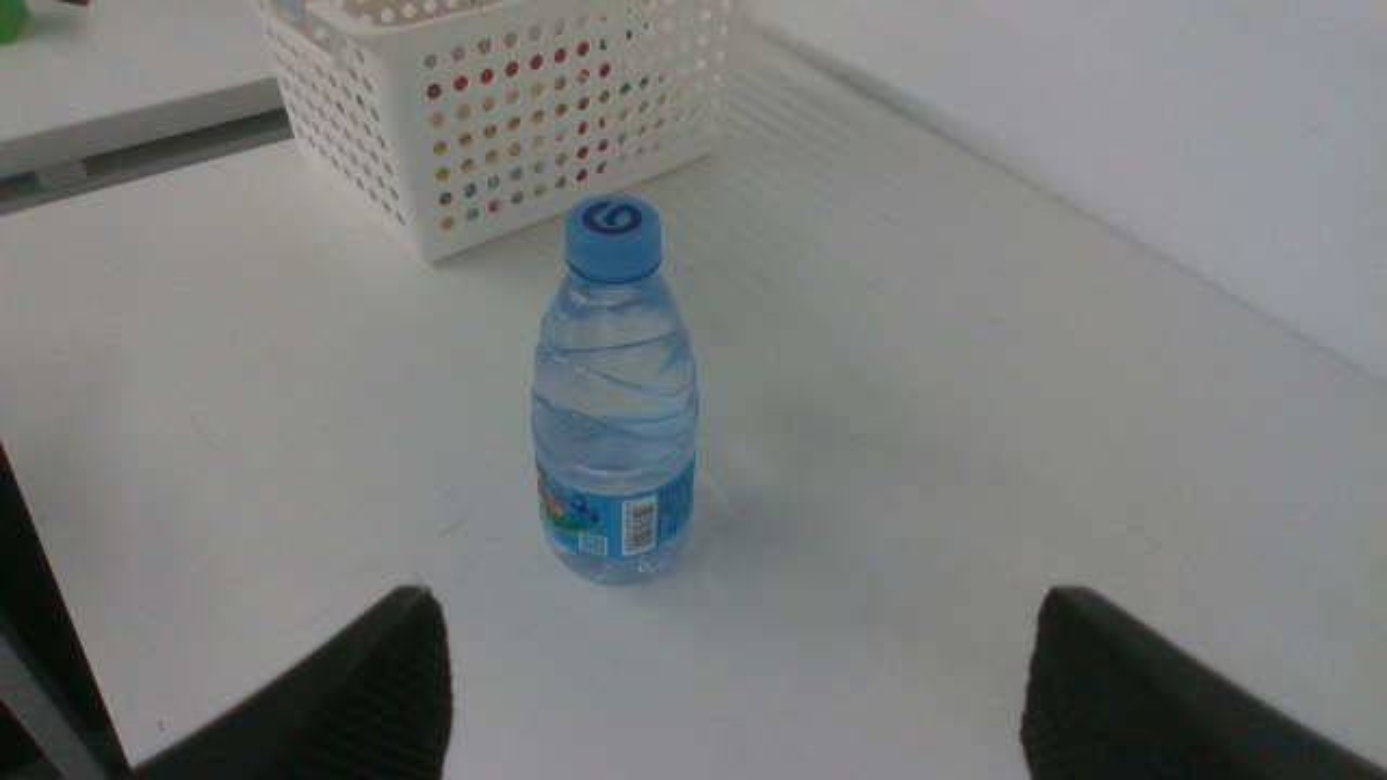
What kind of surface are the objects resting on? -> A plain white tabletop
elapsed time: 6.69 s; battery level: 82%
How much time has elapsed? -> The elapsed time is 6.69 s.
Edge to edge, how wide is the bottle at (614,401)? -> Around 60 mm.
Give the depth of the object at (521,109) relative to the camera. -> Around 547 mm.
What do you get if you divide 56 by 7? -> 56 divided by 7 is 8.
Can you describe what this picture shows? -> A small clear plastic water bottle with a blue cap and blue label stands between two dark gripper fingers, with a white perforated basket behind it.
